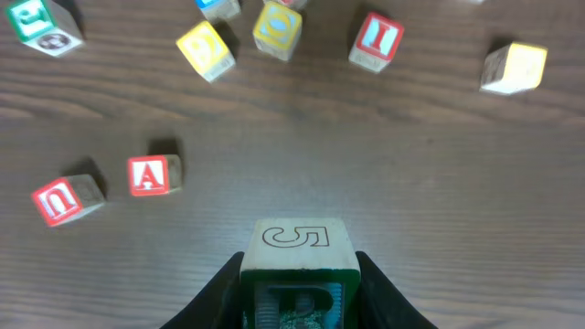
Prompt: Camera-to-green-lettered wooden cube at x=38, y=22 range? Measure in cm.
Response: 22.4

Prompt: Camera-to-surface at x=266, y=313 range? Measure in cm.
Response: 7.6

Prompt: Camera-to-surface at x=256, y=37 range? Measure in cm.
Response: 22.8

